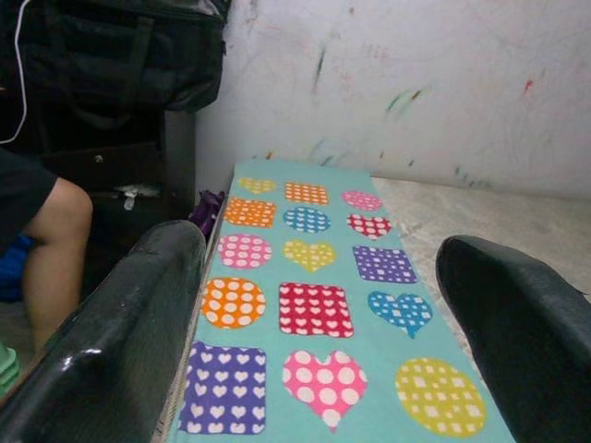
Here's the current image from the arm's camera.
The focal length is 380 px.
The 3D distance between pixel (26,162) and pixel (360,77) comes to 96.1 cm.
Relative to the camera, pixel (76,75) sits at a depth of 81.4 cm.
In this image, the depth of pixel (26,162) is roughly 72.1 cm.
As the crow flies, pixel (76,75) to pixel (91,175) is 23.8 cm.
